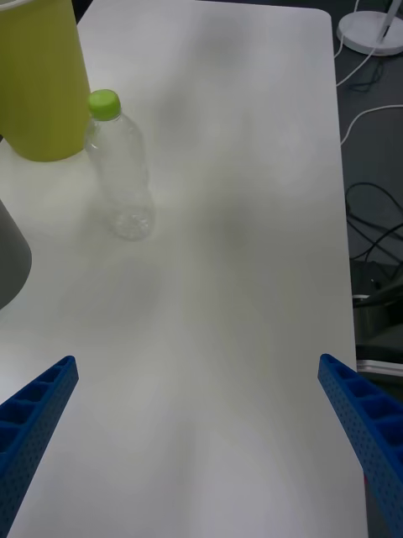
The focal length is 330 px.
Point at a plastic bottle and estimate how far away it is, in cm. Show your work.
Position in the image: (122, 168)
Opposite edges: (95, 169), (146, 158)
Size in the image = sqrt((146 - 95)**2 + (169 - 158)**2) = 52 px
Real size ~ 6.0 cm
Distance from the camera = focal length * real size / size in the image = 330 * 6.0 / 52 = 38.1 cm
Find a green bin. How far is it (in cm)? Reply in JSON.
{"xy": [43, 83], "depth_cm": 45.0}
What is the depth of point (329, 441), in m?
0.355
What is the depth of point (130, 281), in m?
0.450
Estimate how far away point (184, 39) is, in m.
0.752
